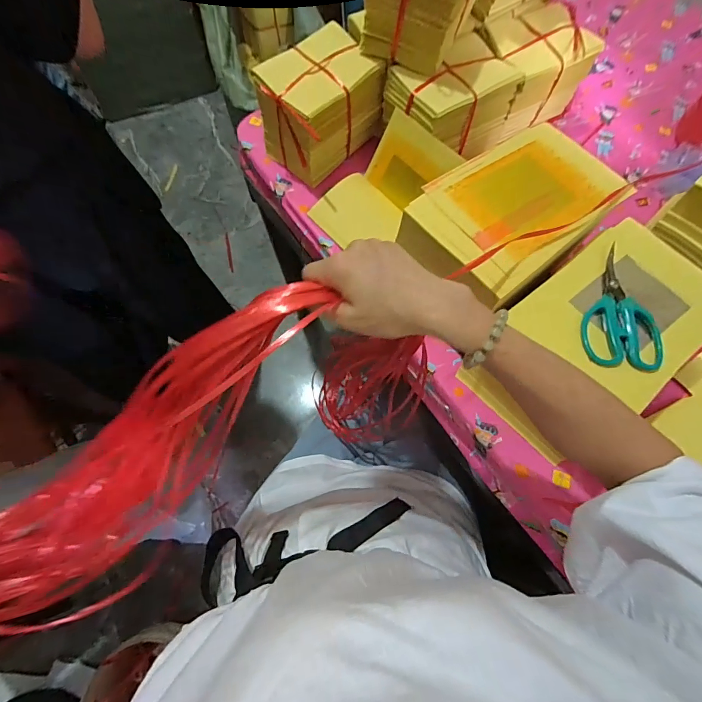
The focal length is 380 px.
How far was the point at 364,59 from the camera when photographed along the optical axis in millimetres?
546

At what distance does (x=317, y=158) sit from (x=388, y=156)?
0.365 ft

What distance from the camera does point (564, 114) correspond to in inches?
27.59

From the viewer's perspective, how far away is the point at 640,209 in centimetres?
62.2

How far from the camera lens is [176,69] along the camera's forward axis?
1.579m

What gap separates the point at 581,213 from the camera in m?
0.448

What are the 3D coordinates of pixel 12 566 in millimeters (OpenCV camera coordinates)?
(-312, 199, 348)

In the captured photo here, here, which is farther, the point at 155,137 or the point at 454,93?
the point at 155,137

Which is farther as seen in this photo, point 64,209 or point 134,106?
point 134,106

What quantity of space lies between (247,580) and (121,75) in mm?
1957

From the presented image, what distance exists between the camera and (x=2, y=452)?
2.581ft

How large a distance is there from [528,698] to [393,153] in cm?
62.0

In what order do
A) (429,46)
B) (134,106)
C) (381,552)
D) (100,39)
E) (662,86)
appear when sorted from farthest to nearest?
1. (134,106)
2. (662,86)
3. (429,46)
4. (100,39)
5. (381,552)

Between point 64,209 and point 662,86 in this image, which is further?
point 662,86

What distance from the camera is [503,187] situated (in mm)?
467

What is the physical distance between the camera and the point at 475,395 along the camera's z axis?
1.636 ft

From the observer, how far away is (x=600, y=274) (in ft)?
1.469

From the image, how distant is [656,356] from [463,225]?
25.3 centimetres

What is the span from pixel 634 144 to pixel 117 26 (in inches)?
70.84

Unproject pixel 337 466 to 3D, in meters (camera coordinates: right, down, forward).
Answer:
(-0.021, 0.188, 0.617)

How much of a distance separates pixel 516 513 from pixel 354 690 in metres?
0.377

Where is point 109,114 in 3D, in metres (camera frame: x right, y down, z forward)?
(-1.033, -1.010, 1.601)

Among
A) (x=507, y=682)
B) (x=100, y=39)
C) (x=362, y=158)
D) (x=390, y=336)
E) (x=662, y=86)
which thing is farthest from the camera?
(x=662, y=86)
